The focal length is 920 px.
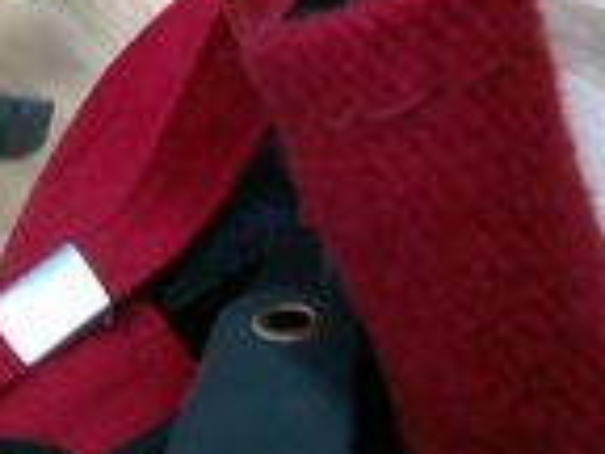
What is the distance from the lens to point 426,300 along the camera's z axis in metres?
0.062

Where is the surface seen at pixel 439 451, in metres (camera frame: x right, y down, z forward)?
(0.010, 0.017, 0.070)

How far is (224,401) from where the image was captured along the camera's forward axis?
0.072m

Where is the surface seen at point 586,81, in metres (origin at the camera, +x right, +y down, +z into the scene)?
(0.079, -0.040, 0.248)

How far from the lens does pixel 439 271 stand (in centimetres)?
6.1

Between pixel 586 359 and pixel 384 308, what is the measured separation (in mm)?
15

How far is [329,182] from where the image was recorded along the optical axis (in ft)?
0.200

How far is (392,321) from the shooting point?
0.215ft

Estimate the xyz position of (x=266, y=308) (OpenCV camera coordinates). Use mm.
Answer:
(-3, 7, 85)

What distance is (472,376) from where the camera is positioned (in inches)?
2.54

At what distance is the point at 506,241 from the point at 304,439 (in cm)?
2.1

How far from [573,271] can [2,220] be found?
10.51 inches

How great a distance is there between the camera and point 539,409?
2.57 inches

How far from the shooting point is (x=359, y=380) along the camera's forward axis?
0.076 m

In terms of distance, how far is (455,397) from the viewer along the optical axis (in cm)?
6.6
